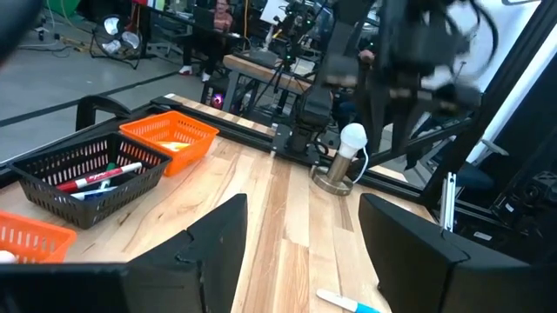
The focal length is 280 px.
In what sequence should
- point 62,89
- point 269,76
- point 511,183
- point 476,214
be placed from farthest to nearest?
point 62,89 → point 511,183 → point 269,76 → point 476,214

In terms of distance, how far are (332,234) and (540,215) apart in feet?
1.980

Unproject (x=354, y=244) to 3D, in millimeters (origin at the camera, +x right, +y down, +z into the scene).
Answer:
(127, 147, 482)

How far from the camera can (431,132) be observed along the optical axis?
65.5cm

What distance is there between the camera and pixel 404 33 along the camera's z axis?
28.1 cm

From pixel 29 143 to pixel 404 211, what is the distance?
234.3 centimetres

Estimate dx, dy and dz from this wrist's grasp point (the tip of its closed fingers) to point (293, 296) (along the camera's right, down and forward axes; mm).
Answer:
(6, 150, 236)

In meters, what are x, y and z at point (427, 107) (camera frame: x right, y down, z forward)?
(0.174, -0.061, 0.331)

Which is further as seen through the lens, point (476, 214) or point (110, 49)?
point (110, 49)

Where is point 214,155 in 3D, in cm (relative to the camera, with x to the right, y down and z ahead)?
(-14.1, -0.8, 60.3)

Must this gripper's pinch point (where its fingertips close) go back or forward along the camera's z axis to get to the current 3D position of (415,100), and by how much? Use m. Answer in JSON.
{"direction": "forward", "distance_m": 0.214}

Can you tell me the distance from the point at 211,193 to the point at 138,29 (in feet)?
13.694

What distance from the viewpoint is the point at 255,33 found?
11.641 ft

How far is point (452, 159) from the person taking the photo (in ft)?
2.188

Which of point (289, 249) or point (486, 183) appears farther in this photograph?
point (486, 183)

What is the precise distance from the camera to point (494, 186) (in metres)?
2.397

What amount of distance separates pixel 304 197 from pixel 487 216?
21.31 inches

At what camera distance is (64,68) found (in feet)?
9.989

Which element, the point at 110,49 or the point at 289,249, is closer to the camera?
the point at 289,249

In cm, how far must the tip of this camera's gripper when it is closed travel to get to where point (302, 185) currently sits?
50.2

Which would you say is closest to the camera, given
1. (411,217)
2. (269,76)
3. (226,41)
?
(411,217)

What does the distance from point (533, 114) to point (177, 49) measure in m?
4.731

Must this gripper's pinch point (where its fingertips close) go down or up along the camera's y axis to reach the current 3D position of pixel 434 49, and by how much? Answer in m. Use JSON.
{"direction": "up", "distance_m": 0.126}

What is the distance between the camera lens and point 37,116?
208.4 cm

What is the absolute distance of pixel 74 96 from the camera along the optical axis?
8.347 feet

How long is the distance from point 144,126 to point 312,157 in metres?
0.383

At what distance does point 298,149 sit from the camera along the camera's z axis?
704mm
